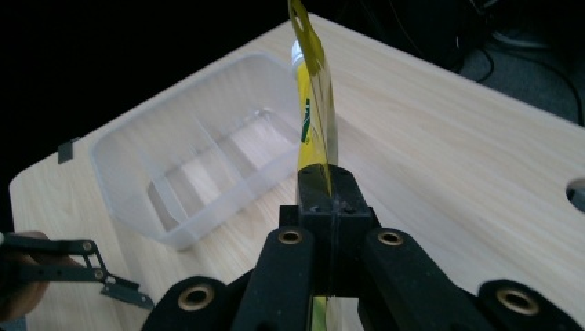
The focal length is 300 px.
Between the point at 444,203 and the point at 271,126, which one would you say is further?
the point at 271,126

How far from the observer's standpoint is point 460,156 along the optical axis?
344 mm

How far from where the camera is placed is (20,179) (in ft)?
1.492

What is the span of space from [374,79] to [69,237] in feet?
1.536

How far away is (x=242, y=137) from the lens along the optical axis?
1.402 ft

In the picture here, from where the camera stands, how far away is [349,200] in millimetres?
86

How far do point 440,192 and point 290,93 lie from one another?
21.1cm

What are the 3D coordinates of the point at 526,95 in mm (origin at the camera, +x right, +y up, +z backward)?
(1028, 307, -1307)

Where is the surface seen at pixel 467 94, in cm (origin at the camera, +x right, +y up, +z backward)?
(23.5, 9.6, -40.1)

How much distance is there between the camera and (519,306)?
5.5 centimetres

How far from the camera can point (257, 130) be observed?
1.412ft

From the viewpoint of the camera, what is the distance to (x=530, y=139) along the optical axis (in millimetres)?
340

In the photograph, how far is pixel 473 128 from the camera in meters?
0.365

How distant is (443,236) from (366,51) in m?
0.334

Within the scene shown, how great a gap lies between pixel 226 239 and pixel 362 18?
1418mm

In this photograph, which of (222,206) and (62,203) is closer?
(222,206)

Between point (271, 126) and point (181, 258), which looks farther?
point (271, 126)
